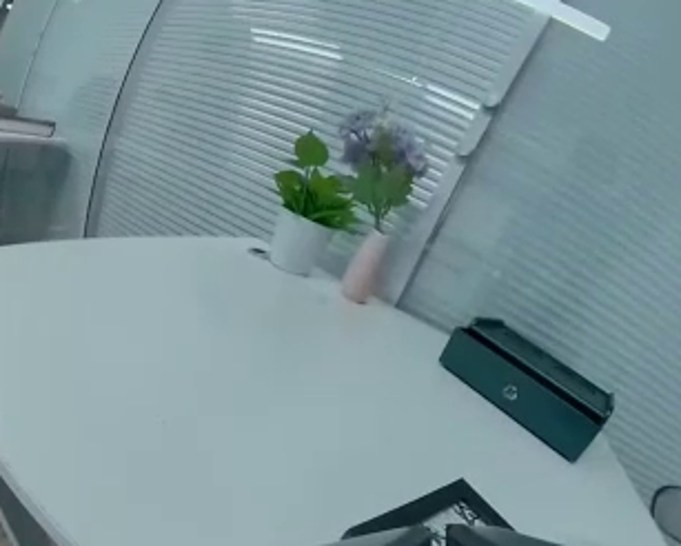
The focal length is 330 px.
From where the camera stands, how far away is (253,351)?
12.41 inches

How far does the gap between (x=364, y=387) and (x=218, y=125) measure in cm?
78.9

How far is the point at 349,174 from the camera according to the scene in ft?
1.973

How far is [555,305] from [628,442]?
35.9 centimetres

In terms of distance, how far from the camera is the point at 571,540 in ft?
0.550

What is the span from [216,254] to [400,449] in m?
0.434

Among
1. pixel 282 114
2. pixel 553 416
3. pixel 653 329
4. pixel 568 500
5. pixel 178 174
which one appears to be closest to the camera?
pixel 568 500

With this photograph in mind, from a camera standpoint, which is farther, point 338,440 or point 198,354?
point 198,354

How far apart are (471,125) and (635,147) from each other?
31.4cm

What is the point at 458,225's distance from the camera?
2.064 ft

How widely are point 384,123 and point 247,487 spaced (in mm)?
490

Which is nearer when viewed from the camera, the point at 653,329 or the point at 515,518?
the point at 515,518

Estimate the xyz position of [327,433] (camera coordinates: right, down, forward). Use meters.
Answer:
(-0.015, 0.117, 0.233)

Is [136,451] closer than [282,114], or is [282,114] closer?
[136,451]

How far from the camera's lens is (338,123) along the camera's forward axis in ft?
2.364

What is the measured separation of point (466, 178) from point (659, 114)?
0.406 meters

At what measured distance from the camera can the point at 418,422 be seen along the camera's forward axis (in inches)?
11.19

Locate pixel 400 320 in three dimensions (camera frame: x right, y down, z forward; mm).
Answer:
(104, 82, 587)

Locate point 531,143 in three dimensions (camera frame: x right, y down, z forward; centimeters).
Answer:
(33.4, -26.3, 56.8)

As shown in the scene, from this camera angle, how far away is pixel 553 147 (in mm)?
550

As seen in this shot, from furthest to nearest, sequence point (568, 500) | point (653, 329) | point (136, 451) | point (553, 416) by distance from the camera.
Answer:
1. point (653, 329)
2. point (553, 416)
3. point (568, 500)
4. point (136, 451)

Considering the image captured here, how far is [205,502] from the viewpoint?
14.9 centimetres

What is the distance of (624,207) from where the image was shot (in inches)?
19.35
